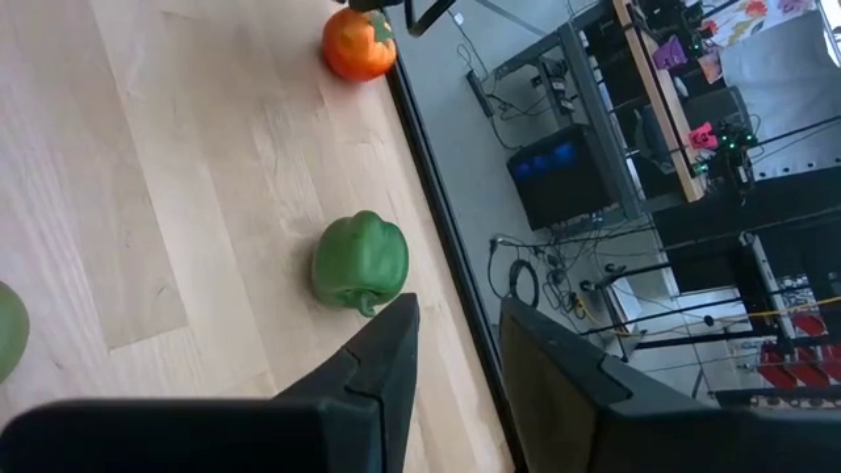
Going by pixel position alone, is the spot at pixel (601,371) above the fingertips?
no
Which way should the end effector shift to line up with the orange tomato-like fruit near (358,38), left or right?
left
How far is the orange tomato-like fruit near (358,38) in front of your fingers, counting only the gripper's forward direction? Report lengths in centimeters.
~38.4 centimeters
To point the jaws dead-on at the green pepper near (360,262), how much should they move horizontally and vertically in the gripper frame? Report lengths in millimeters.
left: 62 millimeters and down: 81 millimeters
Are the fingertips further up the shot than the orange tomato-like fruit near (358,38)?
no
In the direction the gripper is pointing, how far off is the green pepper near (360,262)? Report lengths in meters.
~0.214 meters
